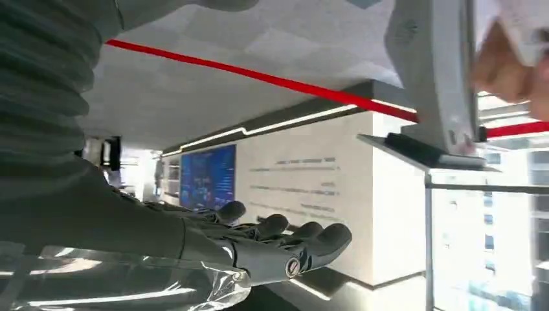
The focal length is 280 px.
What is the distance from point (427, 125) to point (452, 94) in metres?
0.166

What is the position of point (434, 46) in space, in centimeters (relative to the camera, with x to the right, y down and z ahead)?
(57.6, -40.0, 100.6)

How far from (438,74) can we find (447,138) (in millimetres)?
241

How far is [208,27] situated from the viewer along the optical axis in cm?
218.2

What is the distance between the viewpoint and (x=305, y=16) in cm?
200.8

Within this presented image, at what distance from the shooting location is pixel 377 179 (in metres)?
3.140

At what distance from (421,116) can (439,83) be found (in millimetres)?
129

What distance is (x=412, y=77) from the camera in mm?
1061

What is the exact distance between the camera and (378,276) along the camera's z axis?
9.916ft

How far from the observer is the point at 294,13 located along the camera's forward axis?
198.3 centimetres

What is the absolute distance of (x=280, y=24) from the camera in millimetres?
2114

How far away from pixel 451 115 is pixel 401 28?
0.406 m

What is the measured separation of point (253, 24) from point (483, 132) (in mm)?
1674

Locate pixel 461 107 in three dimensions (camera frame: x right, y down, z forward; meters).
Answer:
(0.699, -0.186, 1.043)

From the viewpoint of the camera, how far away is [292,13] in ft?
6.464

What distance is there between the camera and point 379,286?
3013mm

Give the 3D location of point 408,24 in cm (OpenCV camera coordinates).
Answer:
(52.3, -52.1, 109.1)
